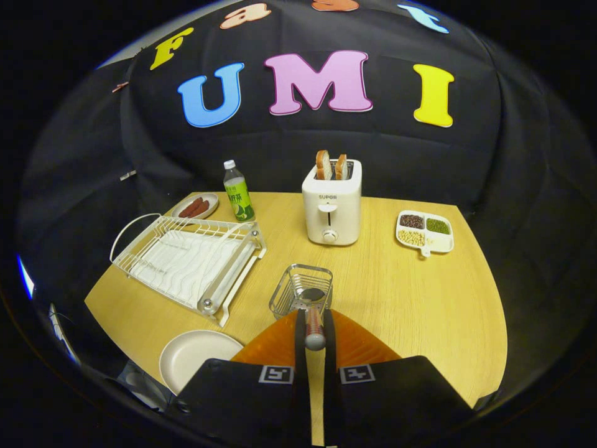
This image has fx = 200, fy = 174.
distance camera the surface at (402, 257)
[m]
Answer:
It's 0.412 m away.
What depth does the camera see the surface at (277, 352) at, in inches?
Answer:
I'd estimate 3.2 in.
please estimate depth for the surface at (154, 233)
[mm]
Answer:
It's roughly 614 mm from the lens.
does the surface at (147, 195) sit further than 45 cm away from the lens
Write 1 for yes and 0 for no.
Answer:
1
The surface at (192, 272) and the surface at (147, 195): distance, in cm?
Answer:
Roughly 88.8 cm.
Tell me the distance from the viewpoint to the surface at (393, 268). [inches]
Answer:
Roughly 15.3 in from the viewpoint.
